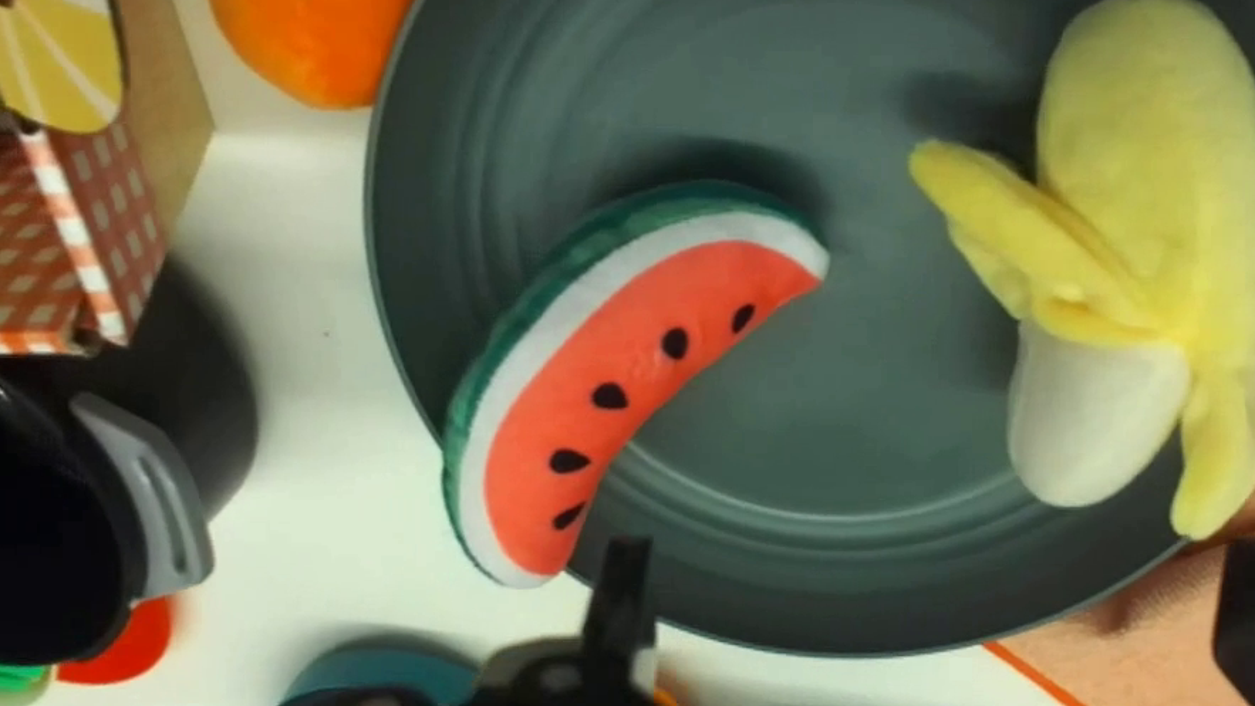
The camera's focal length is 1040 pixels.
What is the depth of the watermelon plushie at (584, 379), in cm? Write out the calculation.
Actual size ≈ 12.3 cm
Endpoints: (453, 525), (753, 192)
Size in the image = √((753 - 453)² + (525 - 192)²) = 448 px
Depth = focal length × actual size / size in the image = 1040 × 12.3 / 448 = 28.6 cm
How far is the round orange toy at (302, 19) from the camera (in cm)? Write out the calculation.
Actual size ≈ 4.3 cm
Endpoints: (216, 19), (402, 19)
Size in the image = 402 - 216 = 186 px
Depth = focal length × actual size / size in the image = 1040 × 4.3 / 186 = 24.0 cm
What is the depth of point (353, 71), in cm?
25.3
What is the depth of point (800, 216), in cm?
27.4
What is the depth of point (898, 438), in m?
0.334
